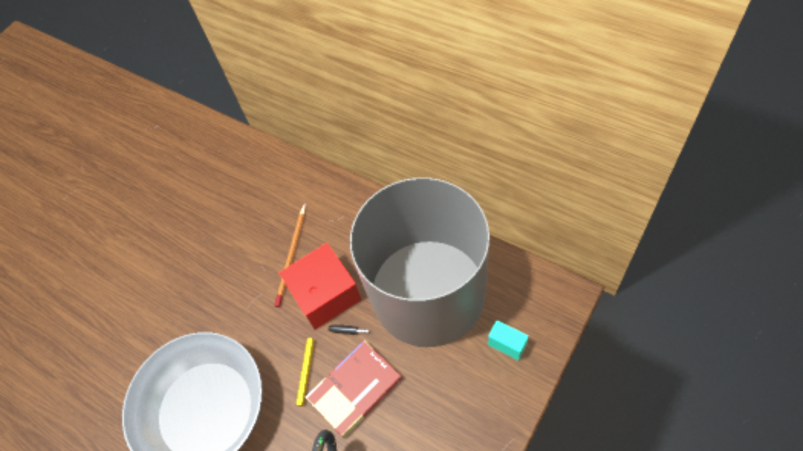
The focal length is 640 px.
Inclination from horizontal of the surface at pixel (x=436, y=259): 0°
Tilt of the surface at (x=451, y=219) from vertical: 1°
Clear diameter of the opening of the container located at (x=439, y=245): 5.3 in
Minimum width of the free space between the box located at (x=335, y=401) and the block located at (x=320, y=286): 1.9 in
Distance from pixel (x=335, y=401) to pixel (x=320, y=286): 5.0 in
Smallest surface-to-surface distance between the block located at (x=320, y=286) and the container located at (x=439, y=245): 0.4 in
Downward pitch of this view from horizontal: 60°
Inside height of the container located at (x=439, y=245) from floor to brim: 5.3 in
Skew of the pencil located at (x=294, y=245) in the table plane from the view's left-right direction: 81°
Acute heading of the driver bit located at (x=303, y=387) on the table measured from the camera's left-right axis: 85°
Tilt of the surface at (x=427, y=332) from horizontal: 89°
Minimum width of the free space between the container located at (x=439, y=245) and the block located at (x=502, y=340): 0.9 in
